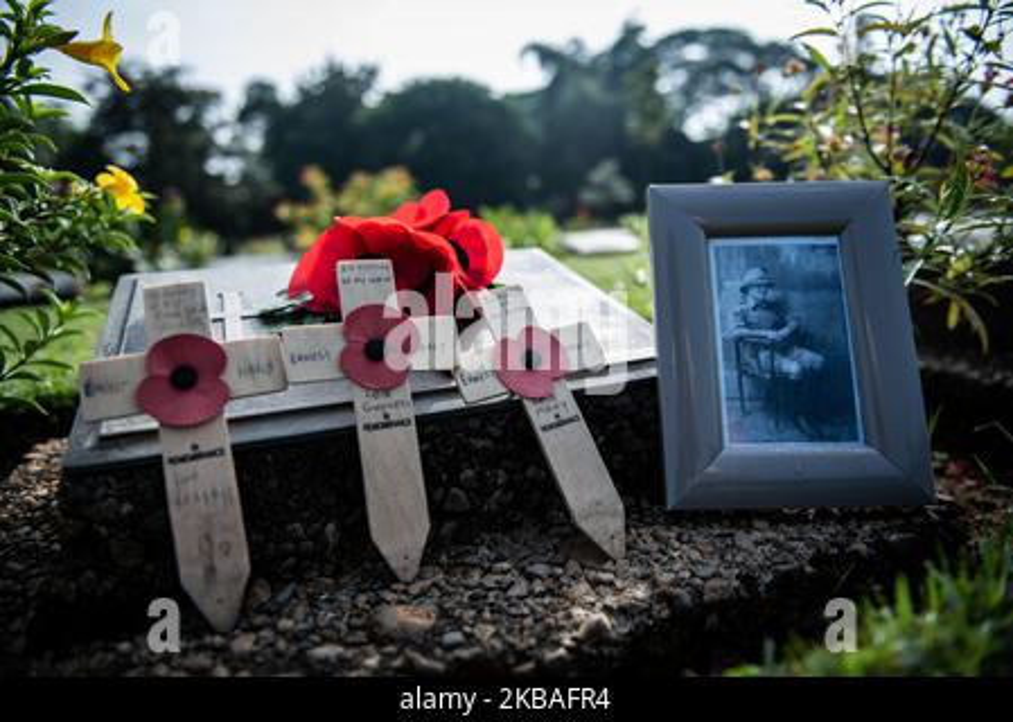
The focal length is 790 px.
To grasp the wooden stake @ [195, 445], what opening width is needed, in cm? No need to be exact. 11
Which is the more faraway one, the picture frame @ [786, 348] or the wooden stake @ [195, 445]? picture frame
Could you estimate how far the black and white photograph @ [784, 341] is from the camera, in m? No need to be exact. 0.53
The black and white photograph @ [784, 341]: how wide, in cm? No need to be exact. 9
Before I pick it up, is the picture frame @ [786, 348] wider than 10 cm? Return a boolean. True
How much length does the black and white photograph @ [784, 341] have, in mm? 141
